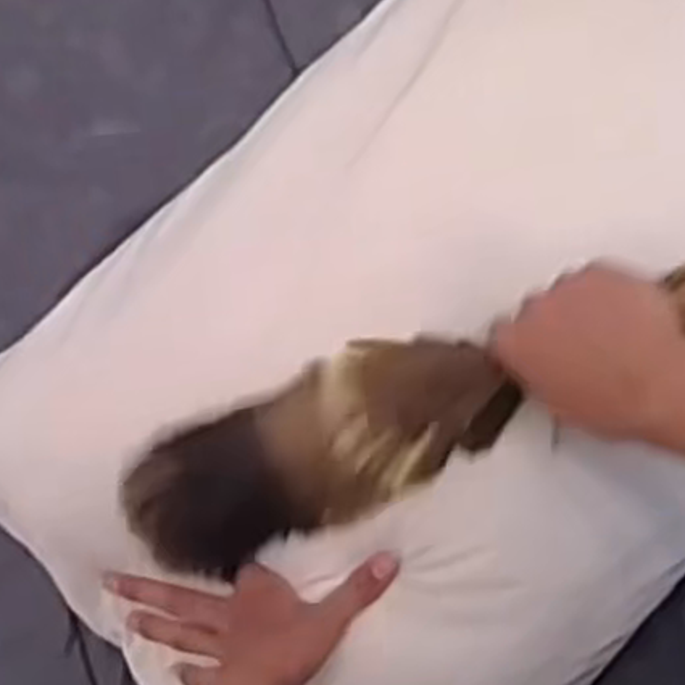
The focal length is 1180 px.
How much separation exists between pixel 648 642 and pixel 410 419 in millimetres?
233

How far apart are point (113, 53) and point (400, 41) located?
26.5 cm

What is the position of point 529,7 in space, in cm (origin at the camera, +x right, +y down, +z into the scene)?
(10.7, -19.0, 67.5)

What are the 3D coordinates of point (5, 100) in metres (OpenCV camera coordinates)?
(-0.238, -0.171, 0.866)

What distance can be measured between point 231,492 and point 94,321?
127 mm

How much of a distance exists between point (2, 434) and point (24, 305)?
151 mm

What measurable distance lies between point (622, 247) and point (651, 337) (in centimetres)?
14.8

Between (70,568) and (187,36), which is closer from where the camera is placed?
(70,568)

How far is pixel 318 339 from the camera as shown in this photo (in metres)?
0.667

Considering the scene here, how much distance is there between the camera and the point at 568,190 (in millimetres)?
663

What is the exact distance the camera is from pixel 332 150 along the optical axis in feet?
2.259

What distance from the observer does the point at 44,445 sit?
2.245ft

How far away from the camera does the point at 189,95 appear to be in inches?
33.96

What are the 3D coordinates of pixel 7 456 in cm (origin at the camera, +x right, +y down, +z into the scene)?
(-19.8, 6.8, 70.9)

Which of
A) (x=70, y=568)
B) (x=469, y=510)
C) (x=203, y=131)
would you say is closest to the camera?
(x=469, y=510)

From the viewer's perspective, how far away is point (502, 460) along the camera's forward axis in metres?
0.632

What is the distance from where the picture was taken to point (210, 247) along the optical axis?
0.691 meters

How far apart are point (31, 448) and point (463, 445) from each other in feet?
0.822

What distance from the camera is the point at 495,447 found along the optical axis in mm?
636

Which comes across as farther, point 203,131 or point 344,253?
point 203,131

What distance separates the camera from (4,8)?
2.898 feet

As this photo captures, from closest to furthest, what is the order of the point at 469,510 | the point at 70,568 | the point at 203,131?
the point at 469,510
the point at 70,568
the point at 203,131
